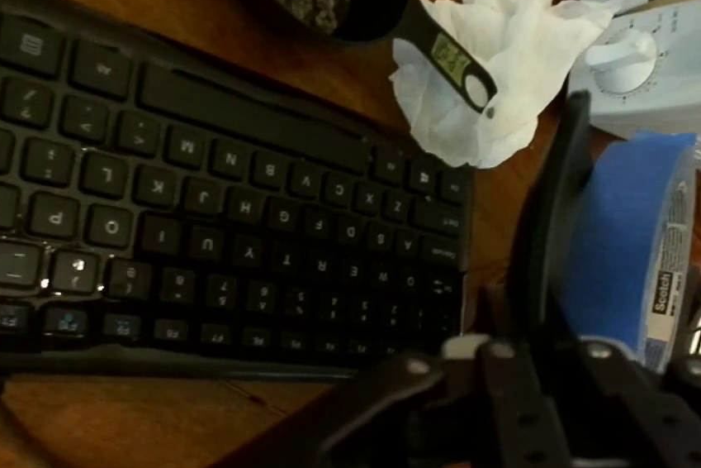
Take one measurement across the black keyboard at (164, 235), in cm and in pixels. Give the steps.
Actual size ≈ 13.6 cm
Endpoints: (160, 376), (171, 41)
Size in pixels = √((171 - 160)² + (376 - 41)²) = 335 px
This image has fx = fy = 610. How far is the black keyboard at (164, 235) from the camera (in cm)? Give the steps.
Distance = focal length · actual size / size in pixels = 610 · 13.6 / 335 = 24.8 cm
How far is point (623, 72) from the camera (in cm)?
36.5
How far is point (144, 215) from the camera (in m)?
0.236
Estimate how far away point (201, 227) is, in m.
0.250
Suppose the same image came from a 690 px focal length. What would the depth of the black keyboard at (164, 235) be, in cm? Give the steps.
Distance = focal length · actual size / size in pixels = 690 · 13.6 / 335 = 28.0 cm
